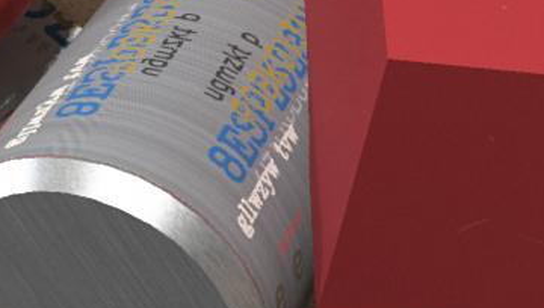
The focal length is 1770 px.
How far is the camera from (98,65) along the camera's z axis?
32.0cm

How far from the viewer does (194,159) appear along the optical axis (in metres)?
0.299

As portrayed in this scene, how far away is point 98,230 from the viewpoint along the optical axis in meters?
0.293

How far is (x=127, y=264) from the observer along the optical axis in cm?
29.5

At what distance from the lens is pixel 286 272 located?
1.006ft
